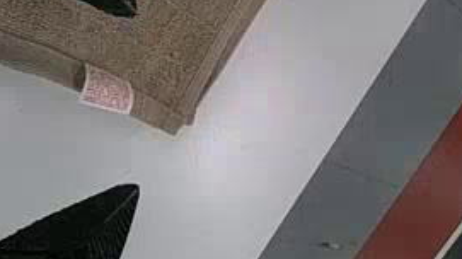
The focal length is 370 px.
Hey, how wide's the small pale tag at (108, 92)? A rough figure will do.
1 inch
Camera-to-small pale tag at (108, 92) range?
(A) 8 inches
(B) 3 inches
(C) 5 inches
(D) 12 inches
A
